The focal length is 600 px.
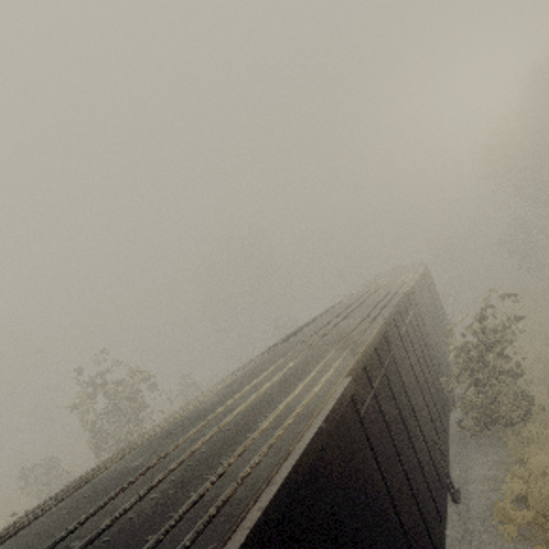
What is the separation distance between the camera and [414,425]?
1094 centimetres

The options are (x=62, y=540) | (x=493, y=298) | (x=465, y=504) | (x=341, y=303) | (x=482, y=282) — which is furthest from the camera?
(x=482, y=282)

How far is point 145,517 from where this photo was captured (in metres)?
4.02

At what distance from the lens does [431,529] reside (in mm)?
9077

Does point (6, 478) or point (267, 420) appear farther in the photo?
point (6, 478)

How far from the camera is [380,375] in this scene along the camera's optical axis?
9612mm

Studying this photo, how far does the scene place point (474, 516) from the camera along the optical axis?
13.0m

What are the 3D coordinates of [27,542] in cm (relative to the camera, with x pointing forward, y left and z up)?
(415, 183, -200)

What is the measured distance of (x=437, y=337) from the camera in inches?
822

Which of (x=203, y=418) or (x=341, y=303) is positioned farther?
(x=341, y=303)

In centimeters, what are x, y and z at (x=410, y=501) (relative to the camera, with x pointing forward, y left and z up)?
(849, -197, -334)

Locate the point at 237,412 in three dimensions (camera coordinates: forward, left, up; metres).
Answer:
(6.56, 0.42, -1.58)

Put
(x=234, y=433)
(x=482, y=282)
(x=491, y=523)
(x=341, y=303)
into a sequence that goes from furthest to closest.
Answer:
(x=482, y=282), (x=341, y=303), (x=491, y=523), (x=234, y=433)

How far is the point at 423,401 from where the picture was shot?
13.0m

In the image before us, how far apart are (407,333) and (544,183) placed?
31583 mm

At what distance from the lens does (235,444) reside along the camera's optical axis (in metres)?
5.38

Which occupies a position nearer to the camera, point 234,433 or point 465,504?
point 234,433

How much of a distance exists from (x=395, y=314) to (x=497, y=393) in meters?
4.95
